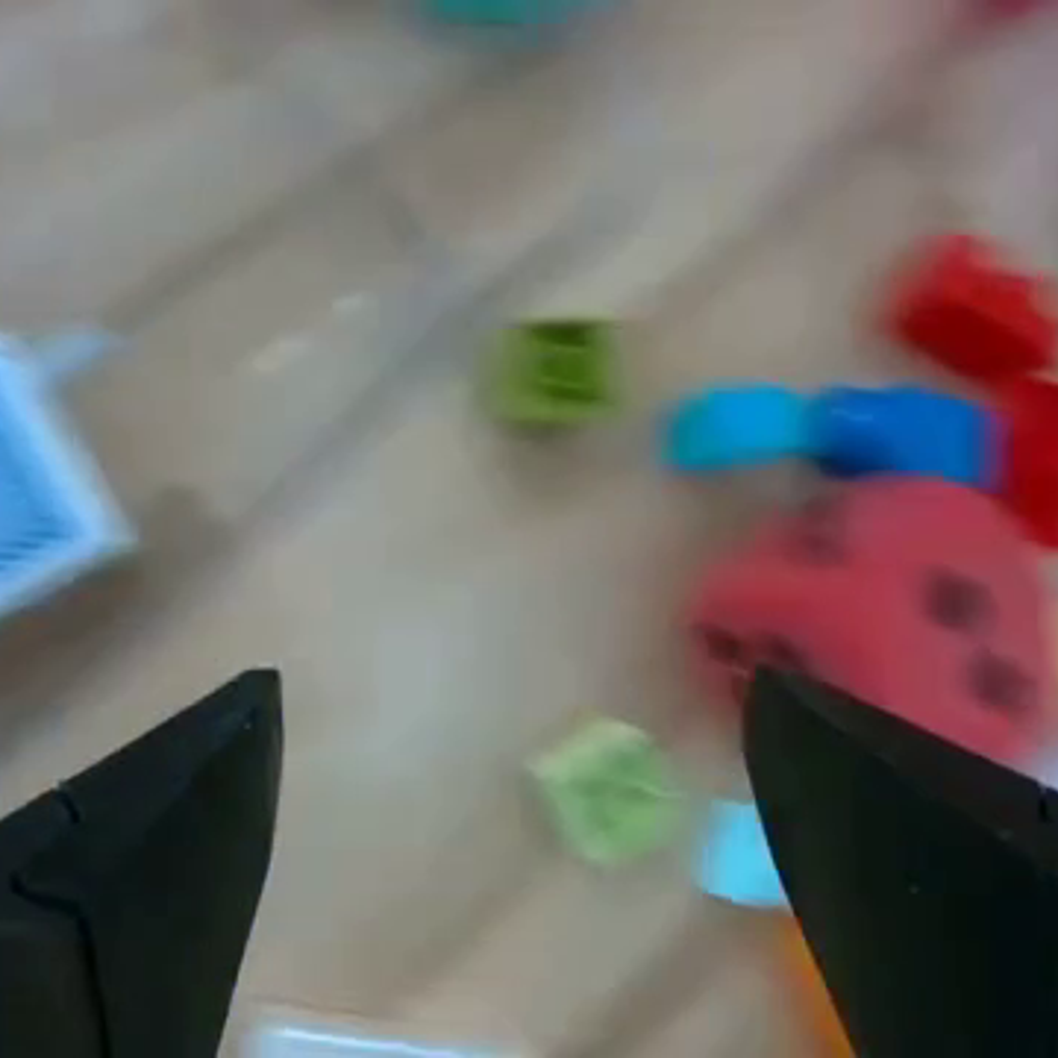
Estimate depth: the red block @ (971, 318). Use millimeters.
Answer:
348mm
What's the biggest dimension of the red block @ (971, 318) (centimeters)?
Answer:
6.5cm
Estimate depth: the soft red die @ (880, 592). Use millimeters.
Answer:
265mm
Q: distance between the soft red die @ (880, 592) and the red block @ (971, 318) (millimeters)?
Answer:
147mm
